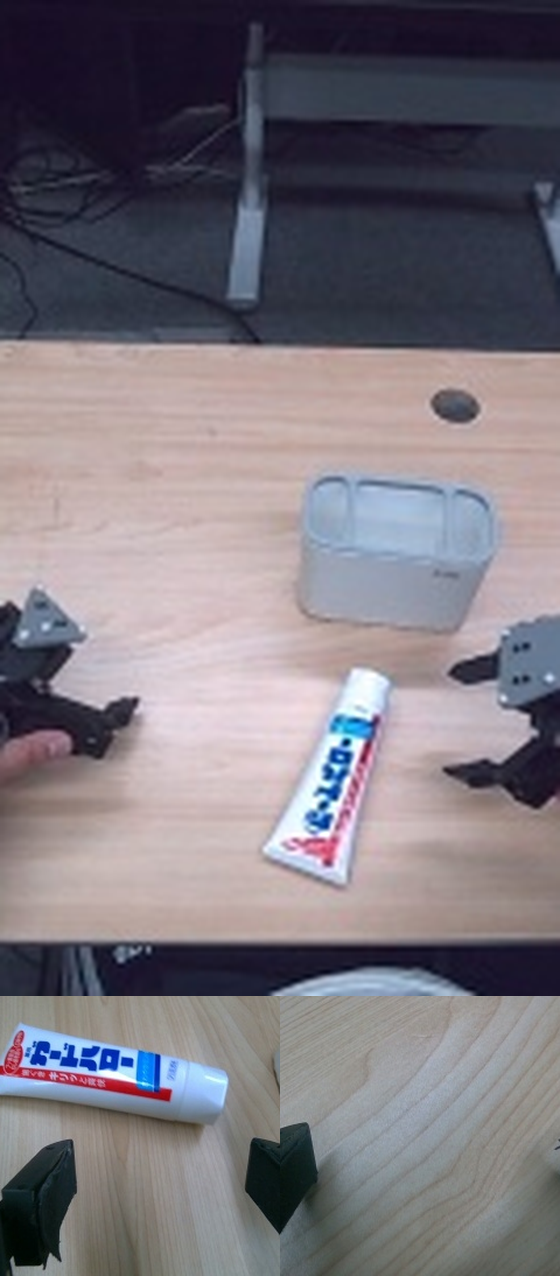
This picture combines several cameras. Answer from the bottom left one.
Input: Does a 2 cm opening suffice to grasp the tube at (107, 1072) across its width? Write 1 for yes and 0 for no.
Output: 0
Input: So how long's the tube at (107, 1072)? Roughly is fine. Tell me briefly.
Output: 15 cm end to end.
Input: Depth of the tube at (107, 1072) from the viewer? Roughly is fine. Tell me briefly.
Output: Around 16 cm.
